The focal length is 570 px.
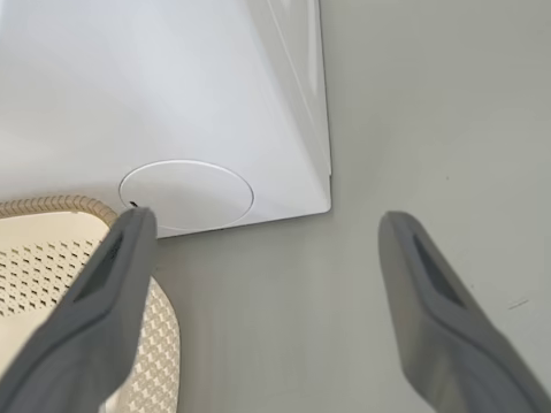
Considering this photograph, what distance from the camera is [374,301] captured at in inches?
16.11

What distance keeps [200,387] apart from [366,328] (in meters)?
0.123

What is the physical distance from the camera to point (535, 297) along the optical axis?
1.240 feet

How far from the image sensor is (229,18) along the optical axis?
0.279 metres

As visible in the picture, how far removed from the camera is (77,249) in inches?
16.63

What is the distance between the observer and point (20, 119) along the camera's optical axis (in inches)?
13.47

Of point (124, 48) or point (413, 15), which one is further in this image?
point (413, 15)

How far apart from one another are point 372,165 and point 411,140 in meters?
0.038

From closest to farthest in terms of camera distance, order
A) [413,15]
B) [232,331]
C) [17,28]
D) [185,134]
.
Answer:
[17,28], [185,134], [232,331], [413,15]

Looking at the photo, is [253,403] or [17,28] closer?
[17,28]

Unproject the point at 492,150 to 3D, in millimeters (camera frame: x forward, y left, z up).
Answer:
(438, -166, 44)

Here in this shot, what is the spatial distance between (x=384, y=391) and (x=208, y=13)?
0.847ft

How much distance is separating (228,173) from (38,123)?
13.0 centimetres

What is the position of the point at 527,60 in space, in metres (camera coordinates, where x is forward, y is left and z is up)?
(0.471, -0.211, 0.123)

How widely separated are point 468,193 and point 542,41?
162 mm

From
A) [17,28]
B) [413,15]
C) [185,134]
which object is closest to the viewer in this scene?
[17,28]

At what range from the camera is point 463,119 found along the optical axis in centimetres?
46.0

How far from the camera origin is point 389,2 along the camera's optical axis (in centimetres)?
54.8

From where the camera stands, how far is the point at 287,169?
0.396 meters

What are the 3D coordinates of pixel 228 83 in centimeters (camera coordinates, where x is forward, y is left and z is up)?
(32.0, 2.8, 7.1)

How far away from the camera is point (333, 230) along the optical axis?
1.460ft

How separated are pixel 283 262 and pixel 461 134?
0.174 metres
